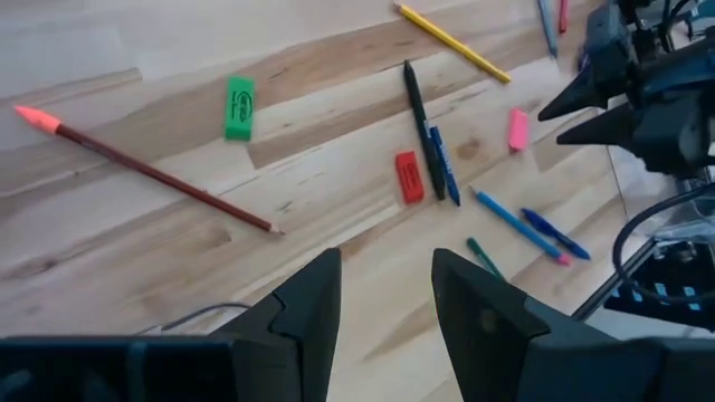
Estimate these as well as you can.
Prompt: To get the green eraser centred in the shot as soon as possible, should the camera turn right or left?
Response: left

Prompt: A vertical line sweeps across the photo from left to right. Which does it reach last, the green eraser or the dark pen located at (542, 227)?
Response: the dark pen

Prompt: Would a robot be mistaken if it reported that the black pen located at (410, 79) appears left of the dark pen located at (542, 227) in the camera image?
Response: no

